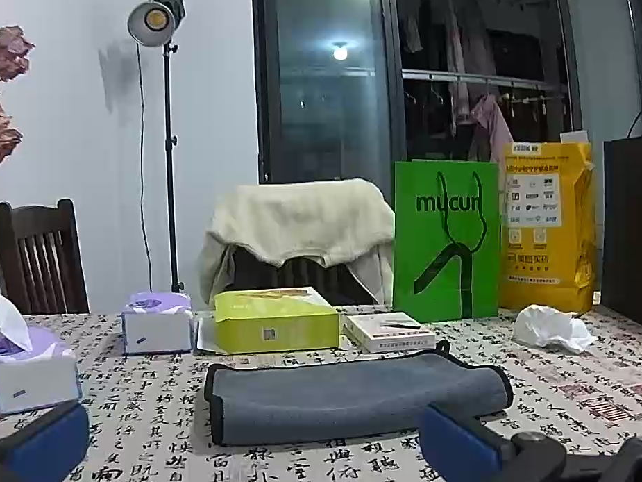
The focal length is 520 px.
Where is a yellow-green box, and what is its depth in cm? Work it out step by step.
Position in the image: (275, 318)
Edge pixels: (214, 324), (339, 317)
Apparent size = sqrt((339 - 214)**2 + (324 - 317)**2) = 125 px
Physical size ~ 16.9 cm
Distance from the camera = focal length * physical size / apparent size = 520 * 16.9 / 125 = 70.3 cm
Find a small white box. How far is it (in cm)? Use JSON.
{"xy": [387, 333], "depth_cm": 69.0}
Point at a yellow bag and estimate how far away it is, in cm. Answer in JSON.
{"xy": [545, 228], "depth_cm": 78.6}
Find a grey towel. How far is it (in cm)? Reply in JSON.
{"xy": [352, 397], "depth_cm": 46.6}
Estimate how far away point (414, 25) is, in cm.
317.2
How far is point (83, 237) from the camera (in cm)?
159.4
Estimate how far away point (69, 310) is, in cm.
136.7
